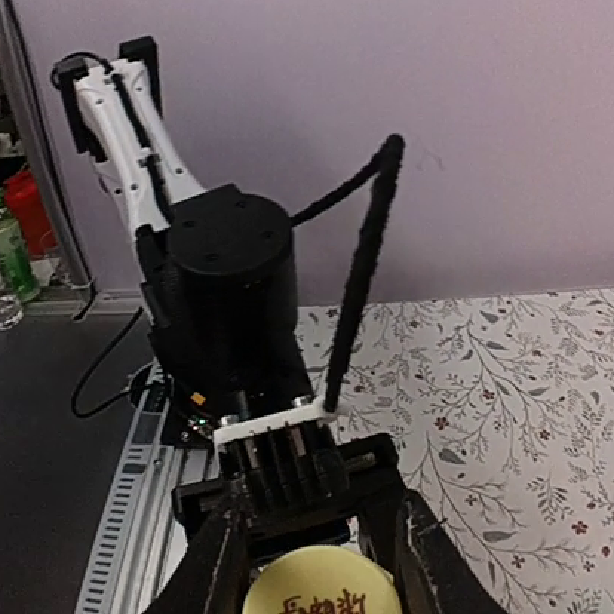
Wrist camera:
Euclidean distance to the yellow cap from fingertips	1.8 cm
